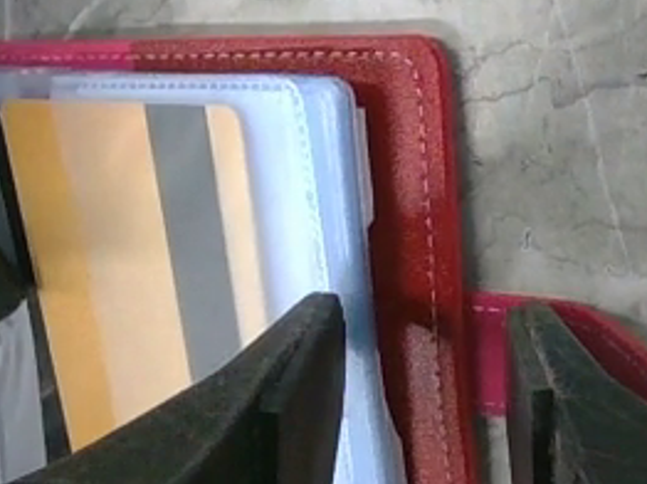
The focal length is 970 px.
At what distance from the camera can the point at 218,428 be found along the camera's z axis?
0.095 m

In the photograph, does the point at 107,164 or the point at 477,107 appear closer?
the point at 477,107

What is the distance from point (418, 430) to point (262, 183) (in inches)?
1.89

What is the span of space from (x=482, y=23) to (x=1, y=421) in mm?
135

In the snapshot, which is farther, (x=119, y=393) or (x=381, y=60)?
(x=119, y=393)

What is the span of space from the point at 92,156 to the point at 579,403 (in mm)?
106

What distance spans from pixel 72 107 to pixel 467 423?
3.38 inches

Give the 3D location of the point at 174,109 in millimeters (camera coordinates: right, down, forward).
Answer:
(-24, -21, 160)

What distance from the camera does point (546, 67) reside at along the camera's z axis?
5.34 inches

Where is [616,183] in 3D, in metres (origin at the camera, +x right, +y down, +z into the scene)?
(0.042, -0.008, 0.136)

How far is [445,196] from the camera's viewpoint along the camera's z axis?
0.146m

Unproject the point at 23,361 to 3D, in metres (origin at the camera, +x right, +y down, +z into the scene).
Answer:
(-0.059, 0.024, 0.204)

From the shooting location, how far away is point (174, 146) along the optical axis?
163mm

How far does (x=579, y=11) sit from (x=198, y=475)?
0.083 m

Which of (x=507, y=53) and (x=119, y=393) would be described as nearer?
(x=507, y=53)

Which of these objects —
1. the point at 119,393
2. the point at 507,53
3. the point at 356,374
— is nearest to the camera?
the point at 507,53

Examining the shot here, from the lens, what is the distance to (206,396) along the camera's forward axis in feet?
0.348

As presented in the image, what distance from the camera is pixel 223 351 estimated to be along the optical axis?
0.173 m

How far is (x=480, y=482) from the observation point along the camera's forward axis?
0.542 ft

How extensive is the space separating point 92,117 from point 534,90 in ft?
0.252

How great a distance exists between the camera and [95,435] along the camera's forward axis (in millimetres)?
200

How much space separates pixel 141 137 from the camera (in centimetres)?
16.6

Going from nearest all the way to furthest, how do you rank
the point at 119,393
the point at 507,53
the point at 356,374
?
the point at 507,53
the point at 356,374
the point at 119,393
